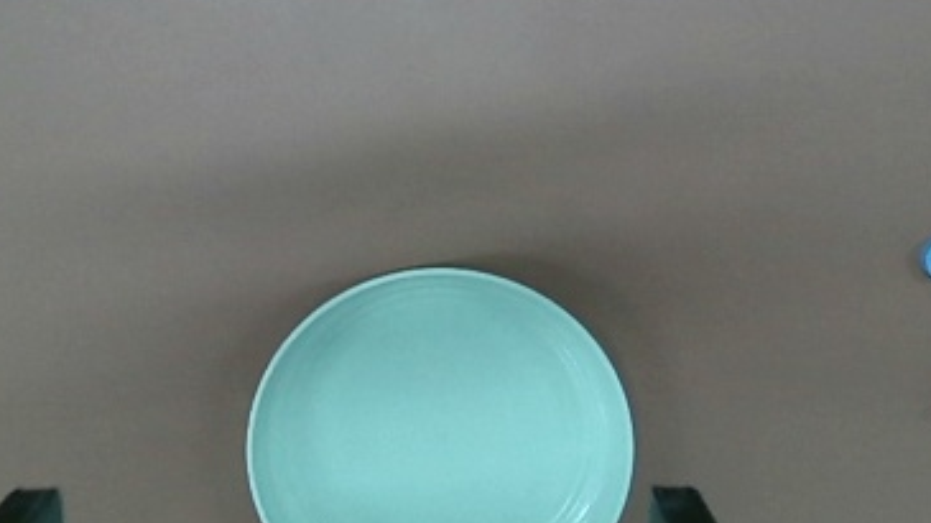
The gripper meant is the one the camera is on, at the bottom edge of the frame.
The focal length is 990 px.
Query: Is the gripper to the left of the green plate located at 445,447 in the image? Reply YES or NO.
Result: YES
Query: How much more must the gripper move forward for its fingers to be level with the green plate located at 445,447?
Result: 35.0 centimeters
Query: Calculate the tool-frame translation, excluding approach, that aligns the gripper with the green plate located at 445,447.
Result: 2.2 centimeters right; 13.5 centimeters down
